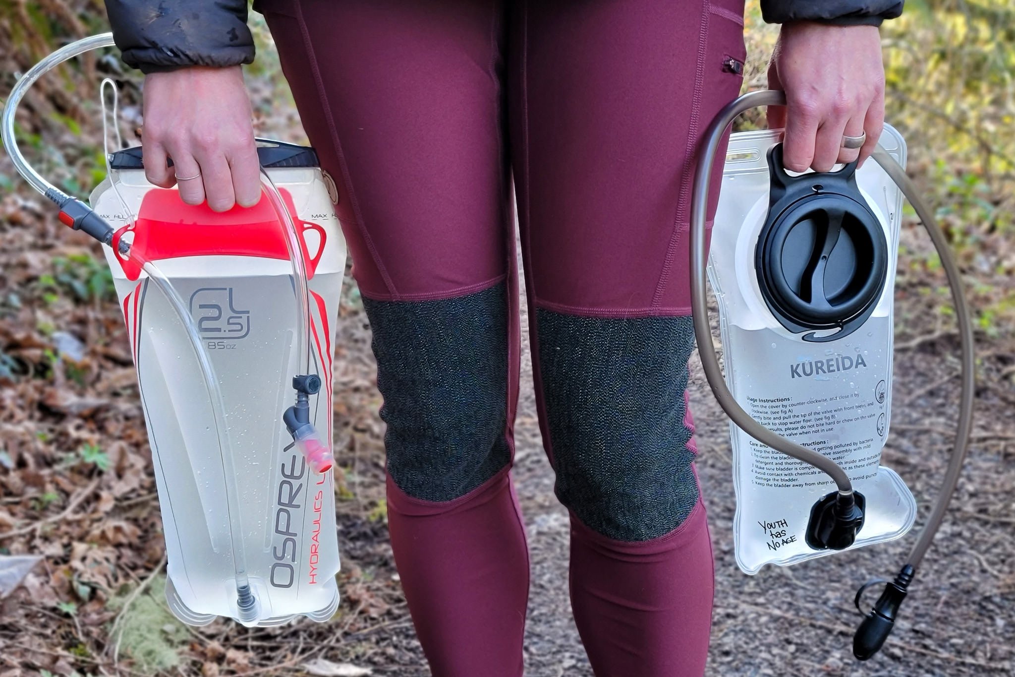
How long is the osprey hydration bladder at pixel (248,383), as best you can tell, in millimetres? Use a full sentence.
At its longest, the osprey hydration bladder at pixel (248,383) measures roughly 374 mm.

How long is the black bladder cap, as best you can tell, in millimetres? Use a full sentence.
At its longest, the black bladder cap measures roughly 149 mm.

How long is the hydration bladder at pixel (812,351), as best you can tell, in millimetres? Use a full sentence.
At its longest, the hydration bladder at pixel (812,351) measures roughly 443 mm.

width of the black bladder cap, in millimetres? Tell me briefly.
The black bladder cap measures 99 mm across.

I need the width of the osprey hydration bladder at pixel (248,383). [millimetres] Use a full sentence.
The width across the osprey hydration bladder at pixel (248,383) works out to 148 mm.

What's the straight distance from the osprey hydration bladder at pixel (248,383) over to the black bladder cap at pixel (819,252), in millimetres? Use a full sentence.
The distance from the osprey hydration bladder at pixel (248,383) to the black bladder cap at pixel (819,252) is 451 mm.

